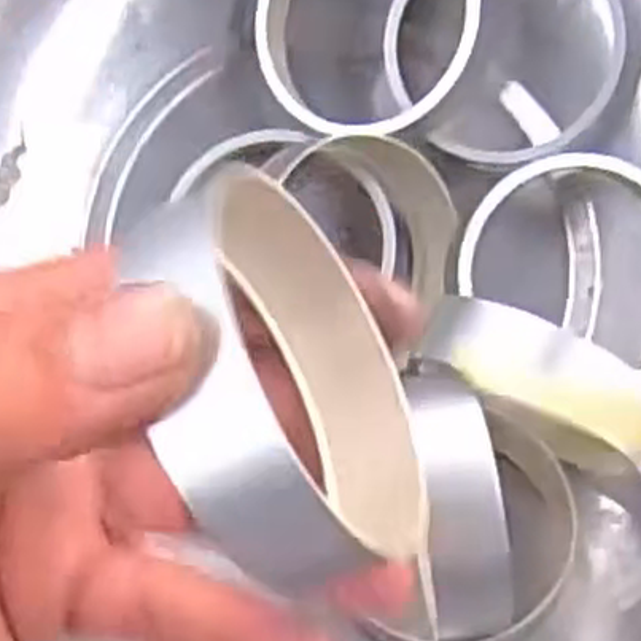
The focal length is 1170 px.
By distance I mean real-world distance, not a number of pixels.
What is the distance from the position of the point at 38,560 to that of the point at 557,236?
0.610 ft

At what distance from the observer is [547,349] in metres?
0.288

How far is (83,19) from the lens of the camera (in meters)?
0.301

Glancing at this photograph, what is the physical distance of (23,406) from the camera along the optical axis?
15.2 cm

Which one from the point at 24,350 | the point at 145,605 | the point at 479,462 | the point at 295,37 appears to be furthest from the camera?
the point at 295,37

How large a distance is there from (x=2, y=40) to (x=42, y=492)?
12.7 cm

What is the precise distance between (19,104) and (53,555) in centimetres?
12.6

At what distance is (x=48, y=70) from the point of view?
0.297 metres

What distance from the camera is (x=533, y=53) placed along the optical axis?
0.338m

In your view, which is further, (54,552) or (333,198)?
(333,198)

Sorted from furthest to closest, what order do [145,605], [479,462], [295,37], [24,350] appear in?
[295,37] → [479,462] → [145,605] → [24,350]

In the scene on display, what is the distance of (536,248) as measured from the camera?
34.1 centimetres

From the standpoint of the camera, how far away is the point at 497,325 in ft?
0.960

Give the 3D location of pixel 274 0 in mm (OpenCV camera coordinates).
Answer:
(-13, -89, 326)

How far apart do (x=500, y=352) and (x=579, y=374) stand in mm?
20

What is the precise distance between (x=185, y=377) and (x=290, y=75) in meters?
0.205

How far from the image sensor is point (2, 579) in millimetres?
218

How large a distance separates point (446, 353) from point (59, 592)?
0.119 metres

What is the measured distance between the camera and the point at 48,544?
0.719 feet

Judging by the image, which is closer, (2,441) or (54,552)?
(2,441)

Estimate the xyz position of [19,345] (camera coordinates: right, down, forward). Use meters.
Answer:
(-0.039, 0.003, 0.153)

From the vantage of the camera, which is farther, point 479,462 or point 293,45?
point 293,45

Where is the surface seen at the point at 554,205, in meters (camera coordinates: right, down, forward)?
(0.068, -0.033, 0.341)
